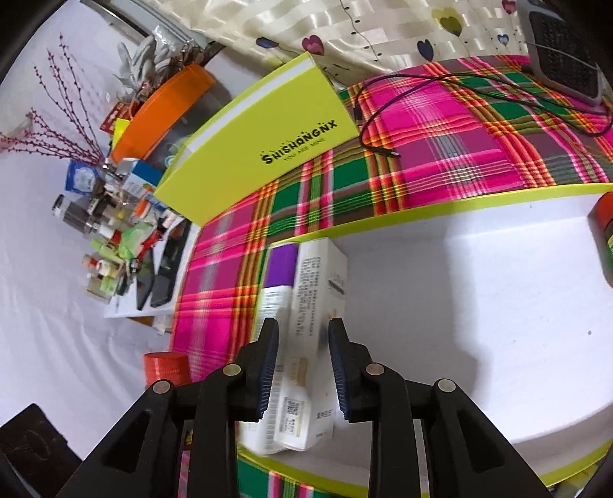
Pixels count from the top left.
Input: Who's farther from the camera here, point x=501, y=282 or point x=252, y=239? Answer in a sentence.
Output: That's point x=252, y=239.
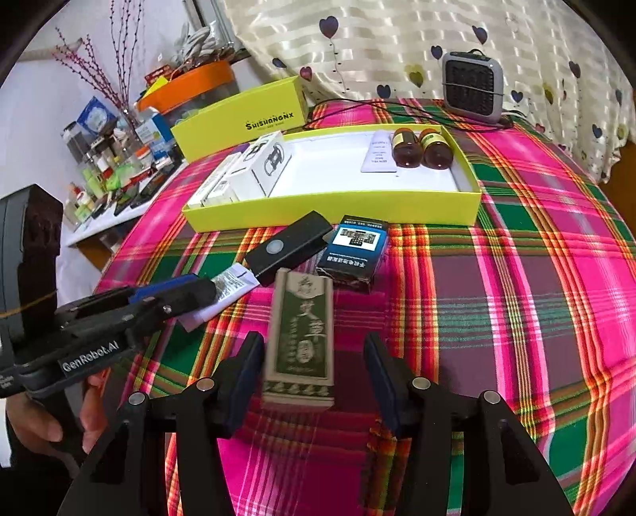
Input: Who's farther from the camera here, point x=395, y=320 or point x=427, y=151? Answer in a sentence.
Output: That's point x=427, y=151.
